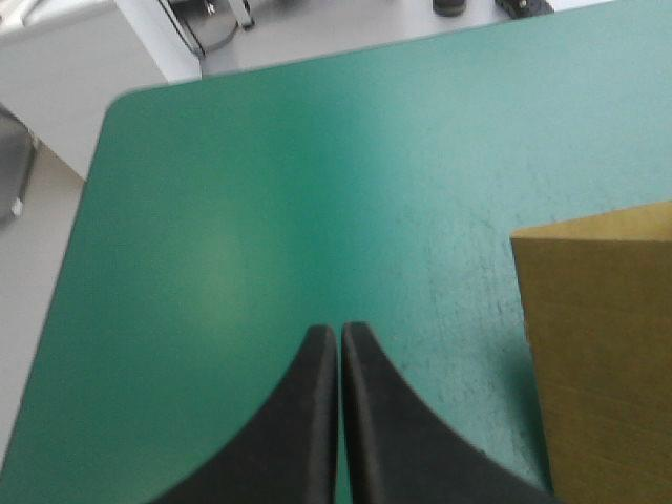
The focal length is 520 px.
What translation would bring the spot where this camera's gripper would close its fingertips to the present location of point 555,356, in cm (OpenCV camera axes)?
(12.7, 4.3, 18.1)

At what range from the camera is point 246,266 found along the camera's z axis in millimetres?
477

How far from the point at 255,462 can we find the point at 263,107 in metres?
0.552

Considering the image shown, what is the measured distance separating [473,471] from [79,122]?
58.58 inches

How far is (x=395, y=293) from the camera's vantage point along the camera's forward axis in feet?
1.417

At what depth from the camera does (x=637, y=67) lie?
1.655 feet

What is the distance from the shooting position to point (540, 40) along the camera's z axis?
0.551 metres

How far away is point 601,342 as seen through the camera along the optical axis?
0.269 metres

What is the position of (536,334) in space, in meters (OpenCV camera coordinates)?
(0.121, 0.064, 0.311)

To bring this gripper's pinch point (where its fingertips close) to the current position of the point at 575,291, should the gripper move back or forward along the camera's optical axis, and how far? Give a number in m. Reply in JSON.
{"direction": "forward", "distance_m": 0.154}

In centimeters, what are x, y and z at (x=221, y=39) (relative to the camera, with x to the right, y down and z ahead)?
(-34.7, -58.8, 163.9)

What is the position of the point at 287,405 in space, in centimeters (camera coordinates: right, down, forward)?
(-0.7, 2.8, 8.3)

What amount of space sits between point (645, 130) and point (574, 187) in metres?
0.087

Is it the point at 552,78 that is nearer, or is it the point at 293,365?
the point at 293,365

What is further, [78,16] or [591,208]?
[78,16]

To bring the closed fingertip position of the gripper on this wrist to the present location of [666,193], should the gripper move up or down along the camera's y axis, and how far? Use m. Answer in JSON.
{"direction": "up", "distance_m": 0.058}

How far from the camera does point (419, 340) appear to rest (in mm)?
407

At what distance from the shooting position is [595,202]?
43.9 centimetres

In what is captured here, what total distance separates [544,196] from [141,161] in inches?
16.47

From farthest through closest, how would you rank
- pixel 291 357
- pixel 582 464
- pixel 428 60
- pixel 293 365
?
1. pixel 428 60
2. pixel 291 357
3. pixel 582 464
4. pixel 293 365

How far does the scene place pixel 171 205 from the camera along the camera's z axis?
53.5 centimetres

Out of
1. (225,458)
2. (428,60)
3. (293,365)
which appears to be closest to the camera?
(225,458)

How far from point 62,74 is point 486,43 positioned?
107.0 cm

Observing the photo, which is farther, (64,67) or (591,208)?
(64,67)

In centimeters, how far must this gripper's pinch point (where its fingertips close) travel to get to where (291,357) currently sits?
31.3

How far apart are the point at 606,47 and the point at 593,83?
0.168ft

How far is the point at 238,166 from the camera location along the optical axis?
0.546m
